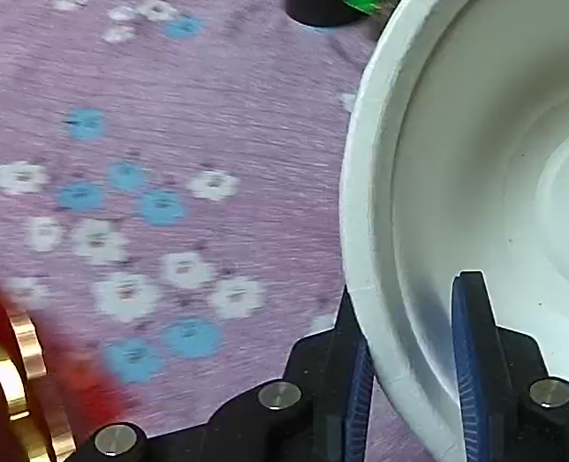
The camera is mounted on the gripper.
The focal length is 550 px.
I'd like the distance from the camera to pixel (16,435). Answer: About 6.1 in
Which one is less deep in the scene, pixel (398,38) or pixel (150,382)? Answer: Pixel (398,38)
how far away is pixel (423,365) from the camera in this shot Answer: About 4.1 in
